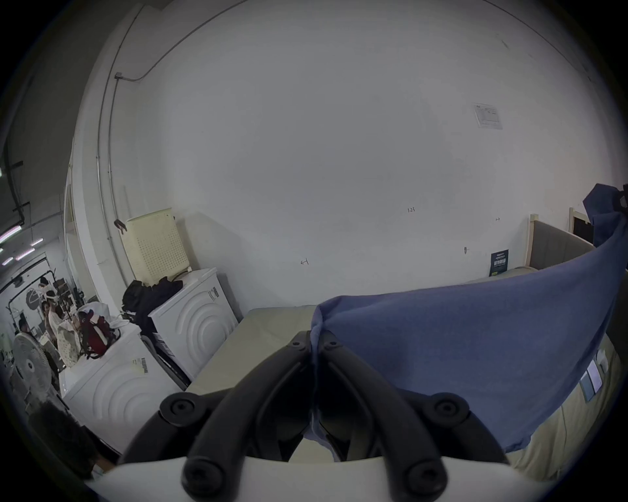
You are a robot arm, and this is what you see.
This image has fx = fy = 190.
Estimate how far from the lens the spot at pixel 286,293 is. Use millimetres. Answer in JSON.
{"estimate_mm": 1202}
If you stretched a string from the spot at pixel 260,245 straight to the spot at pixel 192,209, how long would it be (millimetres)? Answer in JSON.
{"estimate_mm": 620}
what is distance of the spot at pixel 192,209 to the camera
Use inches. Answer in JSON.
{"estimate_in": 45.6}
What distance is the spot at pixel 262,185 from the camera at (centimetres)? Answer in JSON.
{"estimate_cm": 100.0}
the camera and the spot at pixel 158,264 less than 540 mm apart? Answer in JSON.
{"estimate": false}
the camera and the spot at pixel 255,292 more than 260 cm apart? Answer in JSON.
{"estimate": false}
